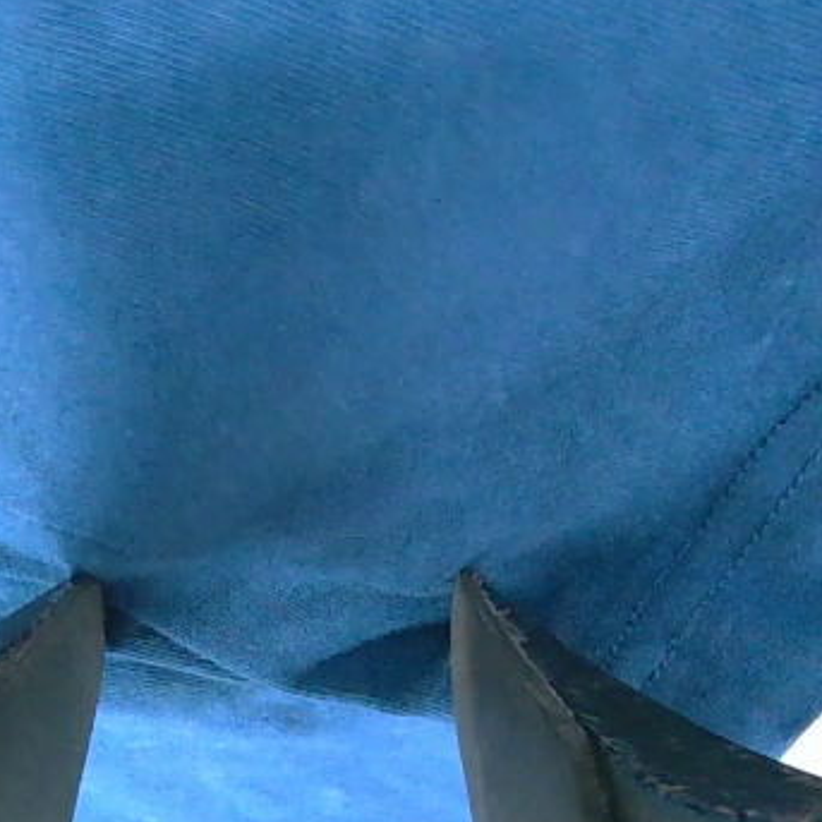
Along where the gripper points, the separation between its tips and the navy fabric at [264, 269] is 1.9 cm.
